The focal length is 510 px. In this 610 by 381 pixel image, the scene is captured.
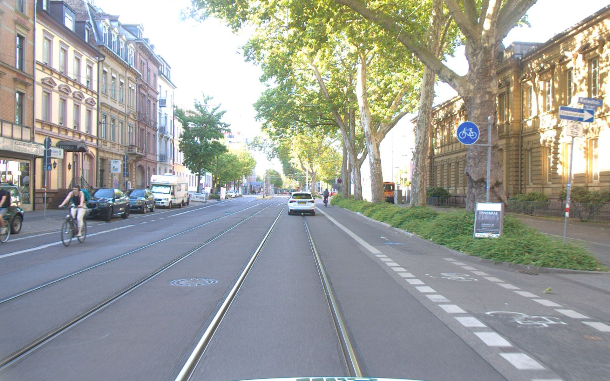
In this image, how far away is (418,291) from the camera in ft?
26.0

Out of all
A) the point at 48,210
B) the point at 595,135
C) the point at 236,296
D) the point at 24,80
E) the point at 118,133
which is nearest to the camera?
the point at 236,296

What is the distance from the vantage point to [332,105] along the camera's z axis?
4158 centimetres

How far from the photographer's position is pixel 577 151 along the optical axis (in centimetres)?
2920

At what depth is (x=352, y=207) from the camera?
1530 inches

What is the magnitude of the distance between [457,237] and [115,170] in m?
38.7

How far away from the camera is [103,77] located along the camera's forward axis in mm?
44794

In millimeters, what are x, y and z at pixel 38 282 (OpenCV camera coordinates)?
(-4470, 1495, 8438)

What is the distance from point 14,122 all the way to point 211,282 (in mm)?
27132

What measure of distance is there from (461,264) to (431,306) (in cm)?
462

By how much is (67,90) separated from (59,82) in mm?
1044

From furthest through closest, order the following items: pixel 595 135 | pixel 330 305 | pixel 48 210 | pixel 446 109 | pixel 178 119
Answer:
1. pixel 178 119
2. pixel 446 109
3. pixel 48 210
4. pixel 595 135
5. pixel 330 305

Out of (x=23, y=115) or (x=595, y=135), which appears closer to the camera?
(x=595, y=135)

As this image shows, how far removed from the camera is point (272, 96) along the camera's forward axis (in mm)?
53114

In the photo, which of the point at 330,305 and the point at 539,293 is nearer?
the point at 330,305

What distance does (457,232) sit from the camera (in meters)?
14.7

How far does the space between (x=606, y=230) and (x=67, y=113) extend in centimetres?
3476

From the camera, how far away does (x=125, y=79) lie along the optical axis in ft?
165

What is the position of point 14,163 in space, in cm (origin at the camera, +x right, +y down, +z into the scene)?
(-1847, -143, 3210)

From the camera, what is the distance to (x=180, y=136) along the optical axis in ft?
219

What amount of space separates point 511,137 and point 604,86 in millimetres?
9884

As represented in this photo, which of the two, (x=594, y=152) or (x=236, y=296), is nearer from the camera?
(x=236, y=296)

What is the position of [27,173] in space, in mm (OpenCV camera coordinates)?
(-17674, -820, 32113)
